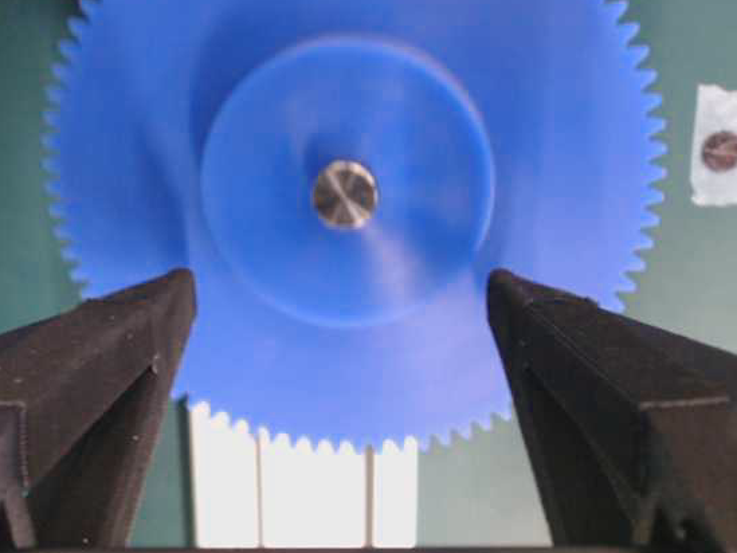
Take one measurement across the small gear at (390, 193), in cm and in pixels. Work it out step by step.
True size ~ 12.6 cm
Edge pixels: (51, 193), (658, 193)
Size in the image = 658 - 51 = 607 px
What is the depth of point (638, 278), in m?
0.230
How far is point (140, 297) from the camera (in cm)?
14.2
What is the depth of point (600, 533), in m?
0.123
